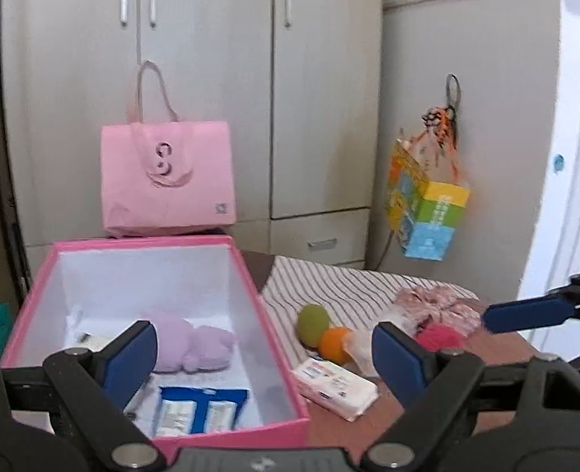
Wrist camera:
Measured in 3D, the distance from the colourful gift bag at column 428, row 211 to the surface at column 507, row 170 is 19.9 cm.
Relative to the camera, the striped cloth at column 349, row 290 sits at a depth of 62.8 cm.
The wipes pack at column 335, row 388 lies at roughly 39.4 cm from the camera.
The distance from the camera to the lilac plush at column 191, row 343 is 42.3 cm.
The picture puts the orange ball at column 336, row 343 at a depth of 44.2 cm.
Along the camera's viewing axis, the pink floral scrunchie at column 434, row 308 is 51.1 cm out.
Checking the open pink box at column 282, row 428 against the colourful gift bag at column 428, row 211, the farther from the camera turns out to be the colourful gift bag.
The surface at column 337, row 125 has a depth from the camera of 123.9 cm.
